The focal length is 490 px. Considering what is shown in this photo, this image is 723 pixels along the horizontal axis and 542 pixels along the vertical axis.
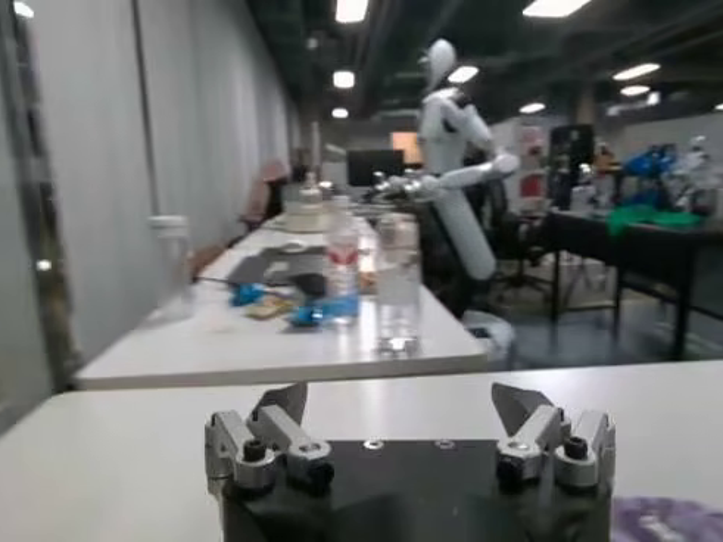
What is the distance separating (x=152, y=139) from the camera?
297.0 centimetres

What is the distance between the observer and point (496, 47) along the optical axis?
7.149 metres

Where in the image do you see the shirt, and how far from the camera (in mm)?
(664,519), 343 mm

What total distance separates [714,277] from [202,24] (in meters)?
4.215

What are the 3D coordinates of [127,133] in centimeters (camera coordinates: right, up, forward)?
(-125.7, 73.7, 262.7)

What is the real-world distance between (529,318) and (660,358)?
0.920 metres

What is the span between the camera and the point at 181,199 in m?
3.480

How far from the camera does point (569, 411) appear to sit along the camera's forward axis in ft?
1.764

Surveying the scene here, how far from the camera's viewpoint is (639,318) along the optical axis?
10.934 feet

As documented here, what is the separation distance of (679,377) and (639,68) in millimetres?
7782

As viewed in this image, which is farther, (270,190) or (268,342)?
(270,190)

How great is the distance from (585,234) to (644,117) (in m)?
5.473

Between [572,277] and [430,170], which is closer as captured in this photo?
[430,170]

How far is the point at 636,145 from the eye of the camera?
23.295 feet

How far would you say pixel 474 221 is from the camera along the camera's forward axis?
2326 millimetres

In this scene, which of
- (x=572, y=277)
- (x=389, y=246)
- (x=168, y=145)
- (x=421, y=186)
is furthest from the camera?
(x=572, y=277)

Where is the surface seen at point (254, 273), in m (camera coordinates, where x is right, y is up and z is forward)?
(-0.288, -0.007, 1.307)

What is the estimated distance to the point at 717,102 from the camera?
674.8 centimetres
